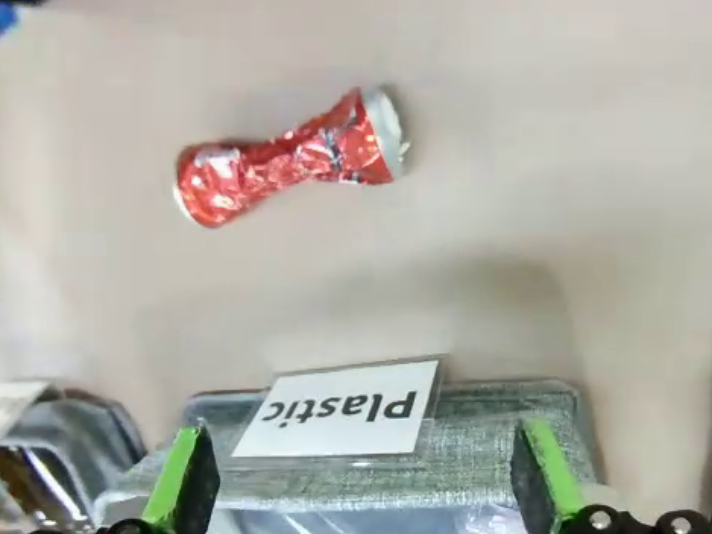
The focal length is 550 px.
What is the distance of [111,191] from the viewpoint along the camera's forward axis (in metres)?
0.378

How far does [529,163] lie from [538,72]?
48 mm

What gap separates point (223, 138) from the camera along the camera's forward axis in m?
0.334

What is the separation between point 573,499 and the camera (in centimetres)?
9.8

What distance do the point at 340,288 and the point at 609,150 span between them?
171 millimetres

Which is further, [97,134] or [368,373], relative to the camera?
[97,134]

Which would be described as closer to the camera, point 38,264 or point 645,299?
point 645,299

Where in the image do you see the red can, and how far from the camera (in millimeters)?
(292, 161), 268 millimeters

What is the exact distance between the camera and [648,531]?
0.283 ft

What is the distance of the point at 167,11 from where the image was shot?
1.080ft

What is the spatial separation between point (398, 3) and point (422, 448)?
0.761 feet

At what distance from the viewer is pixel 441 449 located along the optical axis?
0.247 meters

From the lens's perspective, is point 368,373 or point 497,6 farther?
point 368,373

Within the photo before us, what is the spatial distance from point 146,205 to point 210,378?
0.433 ft

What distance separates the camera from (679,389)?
26.4 cm

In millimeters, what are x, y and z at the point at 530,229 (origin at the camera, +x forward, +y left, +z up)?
(279, -92, 20)

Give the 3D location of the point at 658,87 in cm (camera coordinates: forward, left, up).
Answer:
(23.8, -15.1, 9.2)

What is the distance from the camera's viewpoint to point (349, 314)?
32.8cm
